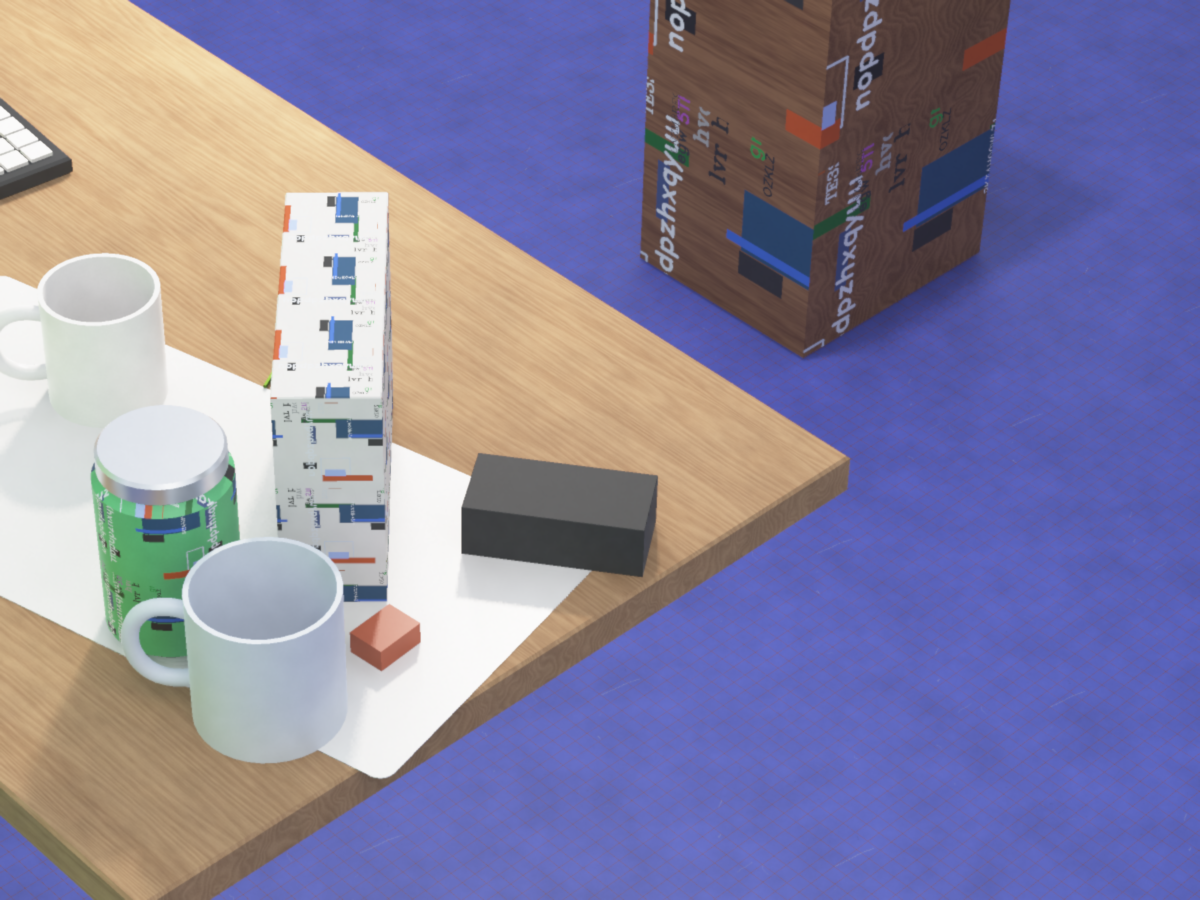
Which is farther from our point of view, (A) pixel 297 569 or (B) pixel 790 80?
(B) pixel 790 80

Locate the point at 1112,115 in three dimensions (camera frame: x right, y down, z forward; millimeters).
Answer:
(644, -420, 3851)

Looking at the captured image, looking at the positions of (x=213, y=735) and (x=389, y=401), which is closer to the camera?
(x=213, y=735)

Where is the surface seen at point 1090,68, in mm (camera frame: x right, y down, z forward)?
(630, -490, 3936)

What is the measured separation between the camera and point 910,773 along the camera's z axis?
294.4 cm

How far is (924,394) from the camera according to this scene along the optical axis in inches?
133.95

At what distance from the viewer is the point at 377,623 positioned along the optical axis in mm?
1750

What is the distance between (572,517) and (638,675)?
1263 millimetres

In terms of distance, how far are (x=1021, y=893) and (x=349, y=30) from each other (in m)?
1.647

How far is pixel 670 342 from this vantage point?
3466mm

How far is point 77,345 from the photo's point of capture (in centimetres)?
186.7

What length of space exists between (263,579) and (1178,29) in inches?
101.14

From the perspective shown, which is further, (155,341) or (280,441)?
(155,341)

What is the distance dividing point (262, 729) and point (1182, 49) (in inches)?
101.68

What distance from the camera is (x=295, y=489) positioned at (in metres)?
1.730

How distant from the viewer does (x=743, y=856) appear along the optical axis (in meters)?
2.855

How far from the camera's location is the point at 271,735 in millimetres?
1670
